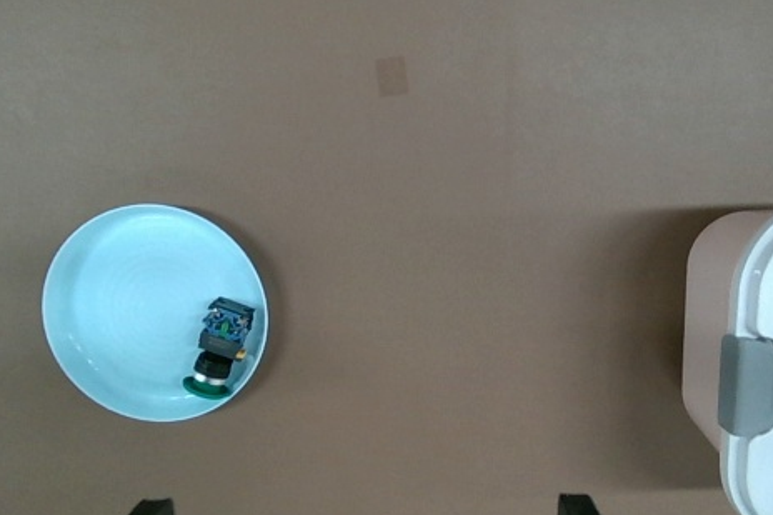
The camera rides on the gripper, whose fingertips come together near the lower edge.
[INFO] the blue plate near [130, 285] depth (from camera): 54.0 cm.
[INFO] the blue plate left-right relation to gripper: Left.
